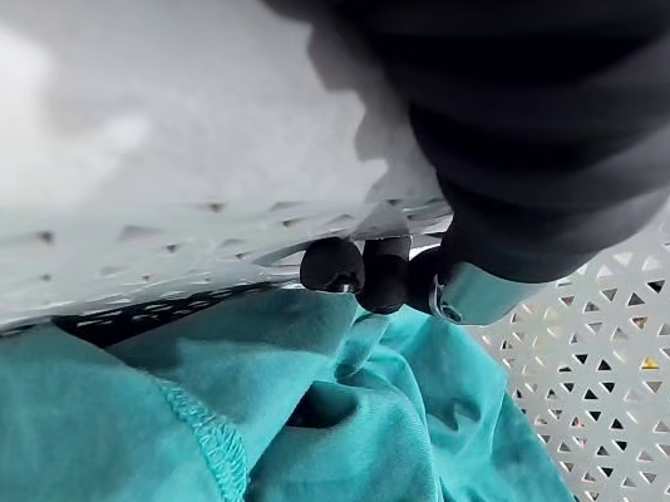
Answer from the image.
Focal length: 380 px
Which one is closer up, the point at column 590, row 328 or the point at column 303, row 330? the point at column 303, row 330
